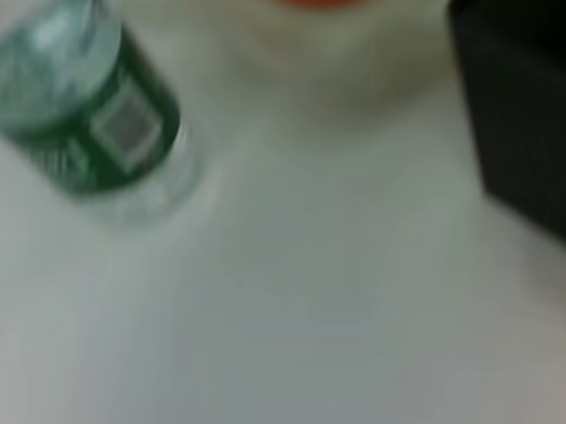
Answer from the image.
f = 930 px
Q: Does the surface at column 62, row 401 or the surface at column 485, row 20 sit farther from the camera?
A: the surface at column 62, row 401
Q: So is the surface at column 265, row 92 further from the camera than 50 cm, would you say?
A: No
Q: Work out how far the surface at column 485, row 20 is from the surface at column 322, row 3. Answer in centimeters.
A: About 14.3 cm, straight-line.
